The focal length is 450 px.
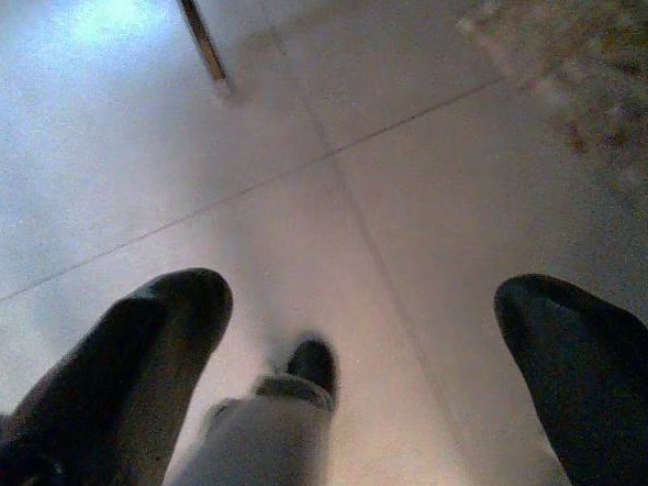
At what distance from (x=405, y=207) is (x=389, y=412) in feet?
0.925

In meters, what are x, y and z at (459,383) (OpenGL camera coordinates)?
(0.184, -0.189, -0.600)

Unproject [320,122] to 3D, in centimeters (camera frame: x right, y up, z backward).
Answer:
(-0.5, 17.3, -63.8)

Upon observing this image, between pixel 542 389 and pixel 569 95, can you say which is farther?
pixel 569 95

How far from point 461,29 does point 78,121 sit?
586mm

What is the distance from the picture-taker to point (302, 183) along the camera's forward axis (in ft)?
2.073

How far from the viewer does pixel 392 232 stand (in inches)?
24.42

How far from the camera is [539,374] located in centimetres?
8.7

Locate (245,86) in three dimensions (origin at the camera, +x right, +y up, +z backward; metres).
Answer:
(-0.114, 0.228, -0.646)

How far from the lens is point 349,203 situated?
24.66 inches

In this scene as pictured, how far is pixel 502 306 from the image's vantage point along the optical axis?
100 mm

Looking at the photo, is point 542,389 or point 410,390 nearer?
point 542,389

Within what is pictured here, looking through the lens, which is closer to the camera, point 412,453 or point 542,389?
point 542,389

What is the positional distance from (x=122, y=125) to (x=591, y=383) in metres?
0.703

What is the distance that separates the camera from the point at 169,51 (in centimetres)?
65.9

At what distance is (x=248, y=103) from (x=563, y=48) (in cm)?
47.3

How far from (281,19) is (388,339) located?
0.486 m

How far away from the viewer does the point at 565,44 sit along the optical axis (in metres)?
0.655

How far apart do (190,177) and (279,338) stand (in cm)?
26.2

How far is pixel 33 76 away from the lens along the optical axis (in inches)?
26.50

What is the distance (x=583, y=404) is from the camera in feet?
0.239
